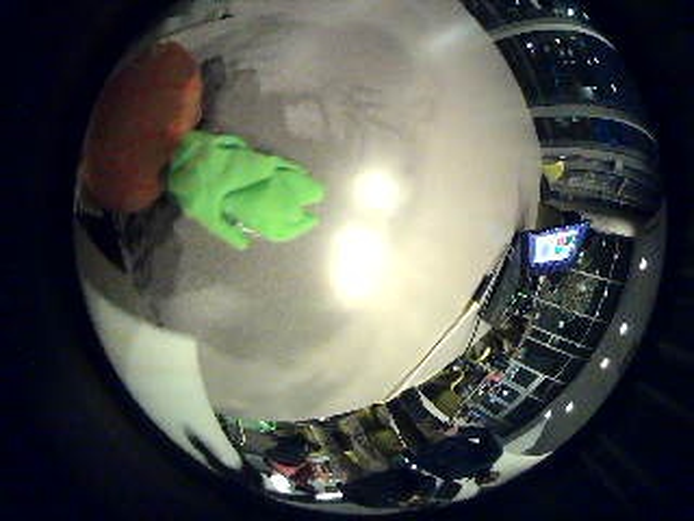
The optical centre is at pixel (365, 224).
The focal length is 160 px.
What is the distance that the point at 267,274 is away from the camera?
94 millimetres

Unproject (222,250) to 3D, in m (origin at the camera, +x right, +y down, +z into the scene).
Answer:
(-0.091, 0.020, 0.078)

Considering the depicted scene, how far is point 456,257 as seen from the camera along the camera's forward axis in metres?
0.20

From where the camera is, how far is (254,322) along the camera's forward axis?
0.300 feet

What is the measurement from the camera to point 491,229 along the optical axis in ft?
0.82

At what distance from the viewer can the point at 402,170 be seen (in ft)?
0.44

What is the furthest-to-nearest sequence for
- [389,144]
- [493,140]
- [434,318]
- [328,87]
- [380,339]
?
1. [493,140]
2. [434,318]
3. [380,339]
4. [389,144]
5. [328,87]

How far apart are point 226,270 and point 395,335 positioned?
0.601 ft

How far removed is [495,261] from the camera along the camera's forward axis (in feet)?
0.97

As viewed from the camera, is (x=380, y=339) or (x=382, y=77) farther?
(x=380, y=339)

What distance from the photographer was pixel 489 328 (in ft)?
1.47

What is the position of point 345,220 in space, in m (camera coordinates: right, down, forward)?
(-0.016, 0.001, 0.116)

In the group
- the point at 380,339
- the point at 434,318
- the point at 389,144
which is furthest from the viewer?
the point at 434,318

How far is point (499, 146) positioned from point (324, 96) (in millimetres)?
320

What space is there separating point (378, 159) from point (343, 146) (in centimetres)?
2.9

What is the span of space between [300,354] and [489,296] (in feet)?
1.32

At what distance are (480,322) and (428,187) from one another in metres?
0.45

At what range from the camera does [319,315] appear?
0.12 m

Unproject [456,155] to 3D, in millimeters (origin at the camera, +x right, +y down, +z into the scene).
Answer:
(103, -74, 169)

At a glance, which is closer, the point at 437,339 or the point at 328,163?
the point at 328,163

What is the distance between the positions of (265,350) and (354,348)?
87 mm

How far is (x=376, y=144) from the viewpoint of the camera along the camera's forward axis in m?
0.12

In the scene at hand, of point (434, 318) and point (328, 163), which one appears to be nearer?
point (328, 163)
